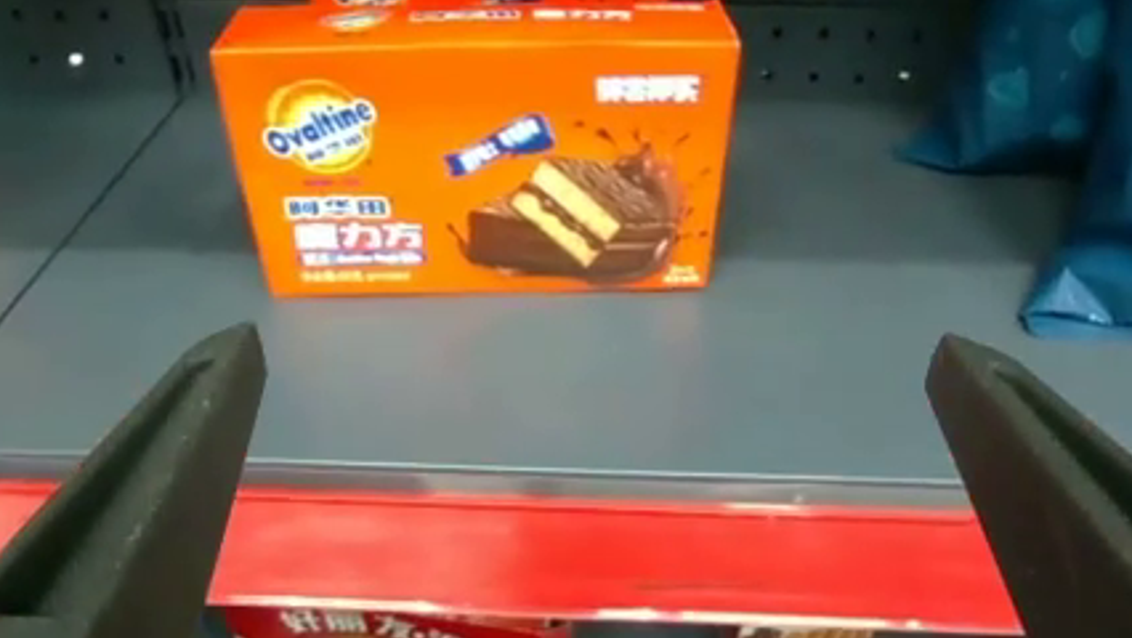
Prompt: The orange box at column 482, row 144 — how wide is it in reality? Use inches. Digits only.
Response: 4.2

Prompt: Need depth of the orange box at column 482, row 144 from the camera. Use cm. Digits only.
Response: 32.4

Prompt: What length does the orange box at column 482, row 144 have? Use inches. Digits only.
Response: 7.1

